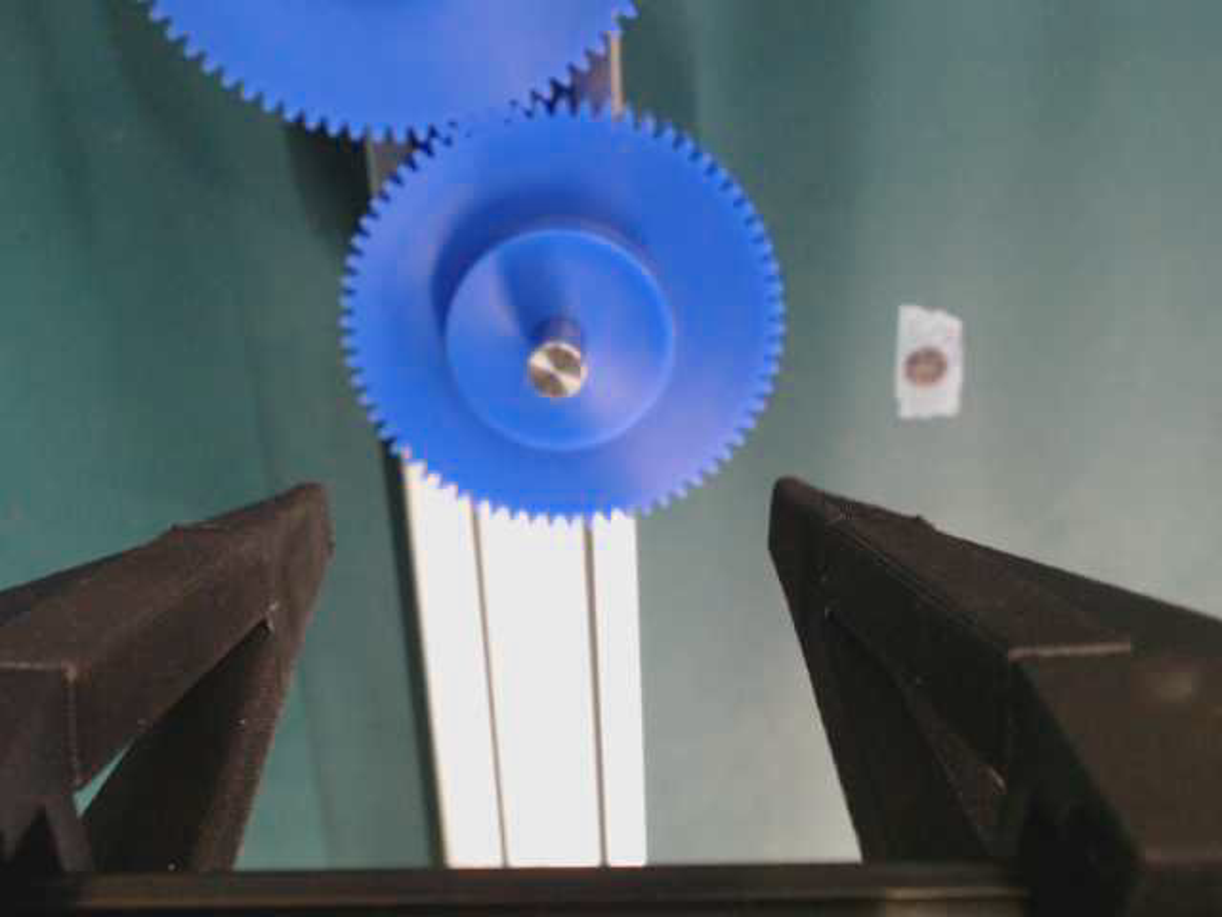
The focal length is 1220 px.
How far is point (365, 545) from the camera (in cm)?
36.1
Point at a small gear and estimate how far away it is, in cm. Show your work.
Pixel: (562, 323)
Endpoints: (344, 312), (781, 312)
Apparent span = 781 - 344 = 437 px
Actual span ≈ 10.1 cm
Distance = focal length * actual span / apparent span = 1220 * 10.1 / 437 = 28.2 cm
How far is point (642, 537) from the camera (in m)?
0.360
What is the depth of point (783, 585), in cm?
15.9
